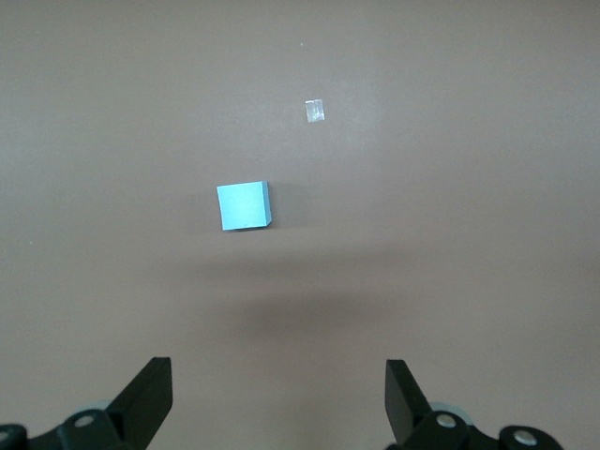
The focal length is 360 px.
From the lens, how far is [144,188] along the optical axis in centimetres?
53.8

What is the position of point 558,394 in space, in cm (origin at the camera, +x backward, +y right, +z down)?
(-58.7, 41.6, 26.9)

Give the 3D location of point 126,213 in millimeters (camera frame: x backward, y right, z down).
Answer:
(-544, -266, -24)

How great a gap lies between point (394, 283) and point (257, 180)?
260 mm

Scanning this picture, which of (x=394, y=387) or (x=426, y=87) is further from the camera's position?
(x=426, y=87)

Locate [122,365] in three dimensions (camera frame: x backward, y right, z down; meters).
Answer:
(-0.588, -0.294, 0.222)

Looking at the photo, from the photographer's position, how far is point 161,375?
140 mm

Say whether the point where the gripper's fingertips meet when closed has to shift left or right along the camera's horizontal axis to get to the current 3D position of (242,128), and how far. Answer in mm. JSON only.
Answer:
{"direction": "left", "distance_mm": 77}

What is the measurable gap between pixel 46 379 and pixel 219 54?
0.586m

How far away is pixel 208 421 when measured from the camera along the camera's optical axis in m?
0.604

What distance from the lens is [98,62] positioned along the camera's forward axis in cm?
50.7

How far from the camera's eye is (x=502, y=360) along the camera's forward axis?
579 mm

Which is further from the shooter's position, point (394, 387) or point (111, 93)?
point (111, 93)

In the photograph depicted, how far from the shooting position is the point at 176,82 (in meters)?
0.511

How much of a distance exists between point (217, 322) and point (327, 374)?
0.197 metres

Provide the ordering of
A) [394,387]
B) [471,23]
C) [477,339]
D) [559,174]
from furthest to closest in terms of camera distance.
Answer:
[477,339], [559,174], [471,23], [394,387]

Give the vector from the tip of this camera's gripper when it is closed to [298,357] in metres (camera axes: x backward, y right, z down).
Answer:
(-0.418, 0.003, 0.144)

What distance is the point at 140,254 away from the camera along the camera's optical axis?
0.555 metres

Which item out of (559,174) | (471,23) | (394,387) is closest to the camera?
(394,387)

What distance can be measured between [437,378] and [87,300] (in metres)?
0.572

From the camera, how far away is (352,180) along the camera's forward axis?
53.2cm

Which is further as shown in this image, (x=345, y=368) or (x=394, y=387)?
(x=345, y=368)

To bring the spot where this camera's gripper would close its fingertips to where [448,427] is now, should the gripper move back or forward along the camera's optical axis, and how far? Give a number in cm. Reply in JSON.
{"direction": "back", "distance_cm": 6.4}

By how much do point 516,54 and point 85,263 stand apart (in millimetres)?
700

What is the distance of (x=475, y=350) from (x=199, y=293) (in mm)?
447

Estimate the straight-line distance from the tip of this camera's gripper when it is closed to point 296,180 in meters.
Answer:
0.393

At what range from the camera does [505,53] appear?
1.638 ft
